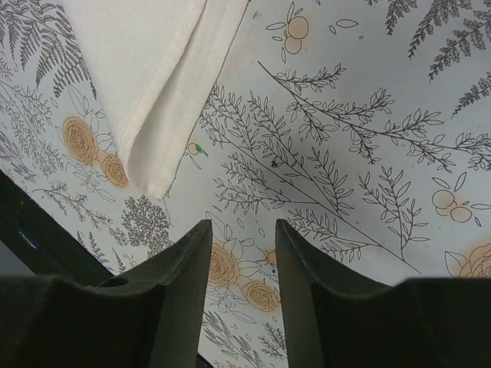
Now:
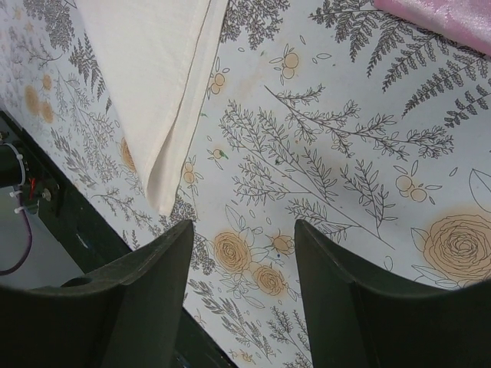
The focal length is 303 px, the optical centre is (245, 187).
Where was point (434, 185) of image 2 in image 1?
[483, 204]
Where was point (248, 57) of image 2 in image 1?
[235, 20]
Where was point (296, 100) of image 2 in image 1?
[303, 85]
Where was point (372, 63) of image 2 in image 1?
[418, 37]
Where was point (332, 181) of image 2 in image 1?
[347, 191]
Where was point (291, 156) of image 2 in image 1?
[294, 157]
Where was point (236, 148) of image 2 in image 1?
[219, 143]
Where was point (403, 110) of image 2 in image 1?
[456, 107]
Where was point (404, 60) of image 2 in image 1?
[467, 35]
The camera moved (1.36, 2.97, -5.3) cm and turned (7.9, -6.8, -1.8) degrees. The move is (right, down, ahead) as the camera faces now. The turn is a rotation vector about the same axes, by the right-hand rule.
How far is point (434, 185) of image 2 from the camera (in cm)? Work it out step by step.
Match in image 1: (483, 204)
Lens distortion: small
With the camera's turn undone = (483, 204) rotated by (-7.9, 6.8, 1.8) degrees = (552, 260)
Disparity in x = 552 − 434 = 118 px
Pixels from centre = 552 − 245 = 307 px
Depth = (focal length × move right − pixels from centre × move ahead) / disparity = (303 × 1.36 − 307 × (-5.3)) / 118 = (412.08 − (-1627.1)) / 118 = 2039.18 / 118 = 17.3 cm
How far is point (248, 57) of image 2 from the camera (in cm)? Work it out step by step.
Match in image 1: (235, 20)
Lens distortion: small
With the camera's turn undone = (235, 20) rotated by (-7.9, 6.8, 1.8) degrees = (275, 71)
Disparity in x = 275 − 248 = 27 px
Pixels from centre = 275 − 245 = 30 px
Depth = (focal length × move right − pixels from centre × move ahead) / disparity = (303 × 1.36 − 30 × (-5.3)) / 27 = (412.08 − (-159)) / 27 = 571.08 / 27 = 21.2 cm
